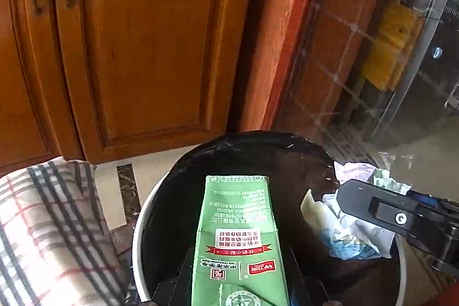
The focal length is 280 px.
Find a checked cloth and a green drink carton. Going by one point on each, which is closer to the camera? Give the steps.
Checked cloth: pixel (5, 268), depth: about 15.2 cm
Green drink carton: pixel (235, 273), depth: about 9.3 cm
Compare the depths: 9.3 < 15.2
Closer: green drink carton
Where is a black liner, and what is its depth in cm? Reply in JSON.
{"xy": [148, 232], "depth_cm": 16.6}
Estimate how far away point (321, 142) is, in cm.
60.0
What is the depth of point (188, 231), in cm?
18.8
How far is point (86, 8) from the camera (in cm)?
44.0
